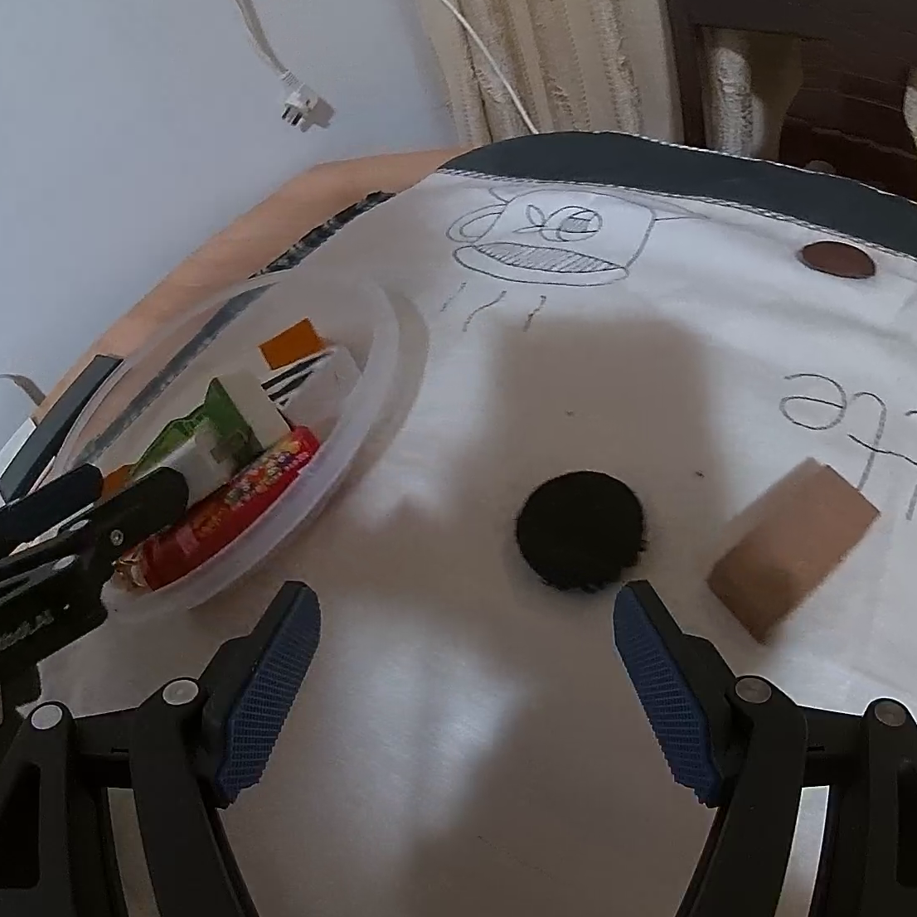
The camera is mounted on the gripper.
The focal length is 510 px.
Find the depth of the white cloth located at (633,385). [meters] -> 0.200 meters
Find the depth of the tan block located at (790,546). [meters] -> 0.129 meters
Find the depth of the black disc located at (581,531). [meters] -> 0.155 meters
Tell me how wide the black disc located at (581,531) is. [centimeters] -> 4.1 centimeters
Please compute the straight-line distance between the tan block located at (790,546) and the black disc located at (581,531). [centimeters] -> 6.6 centimeters
